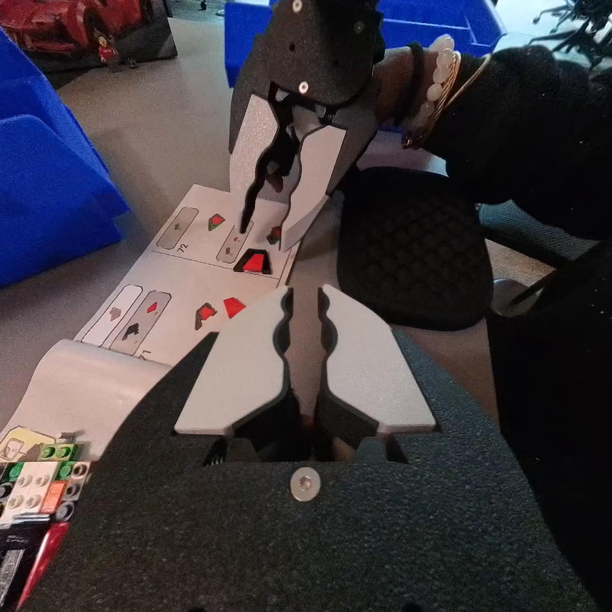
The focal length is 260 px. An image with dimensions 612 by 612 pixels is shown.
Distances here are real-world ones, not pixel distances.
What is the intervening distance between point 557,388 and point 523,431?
0.03 metres

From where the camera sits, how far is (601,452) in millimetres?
127

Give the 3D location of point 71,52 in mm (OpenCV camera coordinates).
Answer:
(-344, -372, 376)

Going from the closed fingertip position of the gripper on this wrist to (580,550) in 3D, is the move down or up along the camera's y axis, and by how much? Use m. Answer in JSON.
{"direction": "down", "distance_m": 0.125}

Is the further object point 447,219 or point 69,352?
point 447,219

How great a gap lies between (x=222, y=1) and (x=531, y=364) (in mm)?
4596

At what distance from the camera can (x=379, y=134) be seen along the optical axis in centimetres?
34.0

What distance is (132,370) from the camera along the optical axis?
16.5 centimetres

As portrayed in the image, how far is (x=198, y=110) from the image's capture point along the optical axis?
1.146ft

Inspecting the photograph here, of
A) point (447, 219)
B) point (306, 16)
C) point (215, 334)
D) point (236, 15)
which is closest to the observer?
point (215, 334)

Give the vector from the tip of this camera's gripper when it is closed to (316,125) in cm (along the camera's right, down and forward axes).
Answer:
(0.8, -12.2, 4.2)

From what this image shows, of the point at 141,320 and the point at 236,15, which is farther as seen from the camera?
the point at 236,15

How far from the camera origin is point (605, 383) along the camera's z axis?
13.6 centimetres

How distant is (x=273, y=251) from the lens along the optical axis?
0.23 metres

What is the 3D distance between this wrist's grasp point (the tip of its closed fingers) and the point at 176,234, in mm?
158

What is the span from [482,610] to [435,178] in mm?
305

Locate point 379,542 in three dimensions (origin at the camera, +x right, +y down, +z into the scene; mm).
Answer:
(12, 39, 42)

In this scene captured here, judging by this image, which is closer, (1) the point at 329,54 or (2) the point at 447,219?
(1) the point at 329,54

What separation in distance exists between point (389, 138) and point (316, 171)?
0.745 ft

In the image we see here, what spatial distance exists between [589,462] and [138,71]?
2.172 ft

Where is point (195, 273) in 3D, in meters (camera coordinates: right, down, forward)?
(-0.091, -0.027, 0.213)

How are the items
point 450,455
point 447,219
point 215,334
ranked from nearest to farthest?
point 450,455 → point 215,334 → point 447,219

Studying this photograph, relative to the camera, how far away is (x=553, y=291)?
0.664ft

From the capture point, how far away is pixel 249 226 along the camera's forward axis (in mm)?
243

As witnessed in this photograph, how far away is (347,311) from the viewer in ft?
0.34

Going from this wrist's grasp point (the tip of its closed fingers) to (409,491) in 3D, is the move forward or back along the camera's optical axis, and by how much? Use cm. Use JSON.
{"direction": "back", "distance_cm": 9.6}

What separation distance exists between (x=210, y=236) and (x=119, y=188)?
12.1cm
